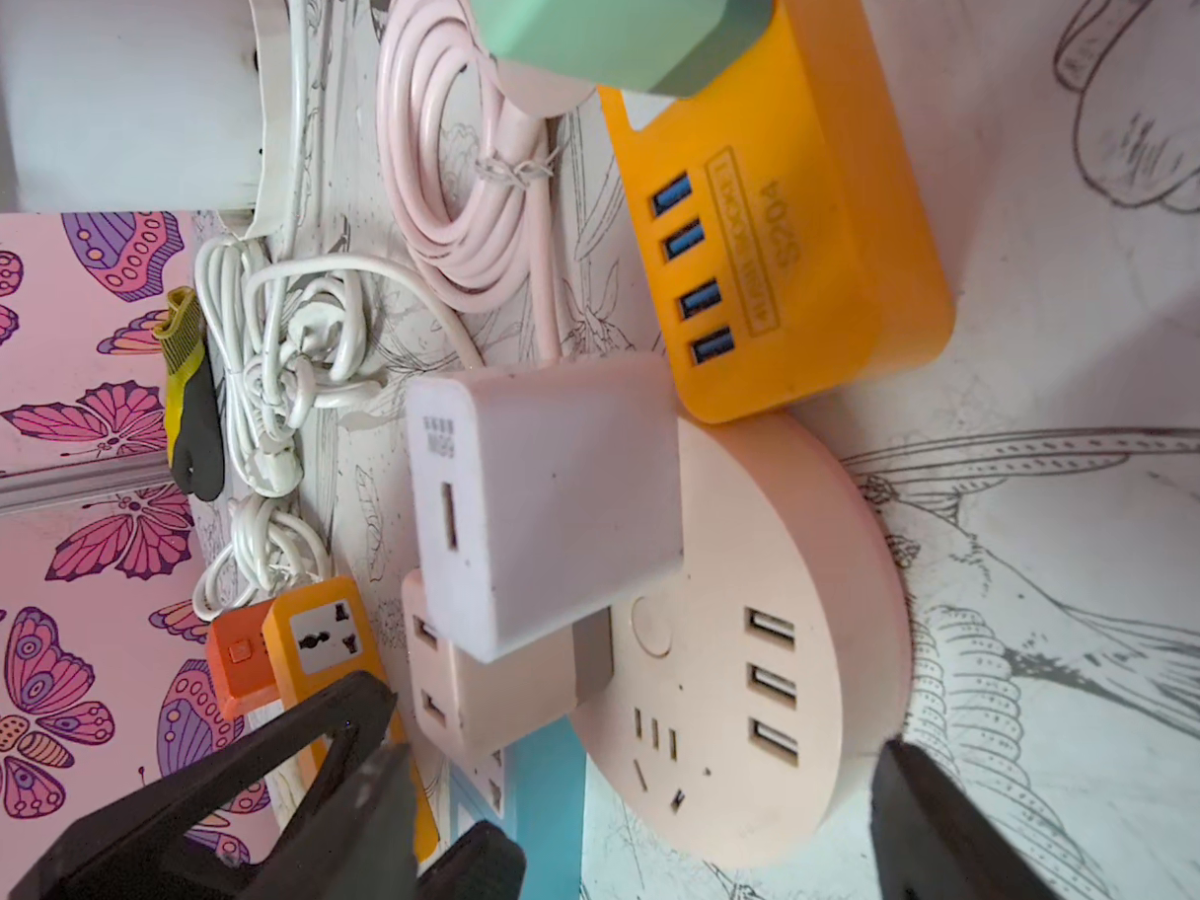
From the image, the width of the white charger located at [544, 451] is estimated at 6 cm.
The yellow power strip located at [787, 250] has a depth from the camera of 12 cm.
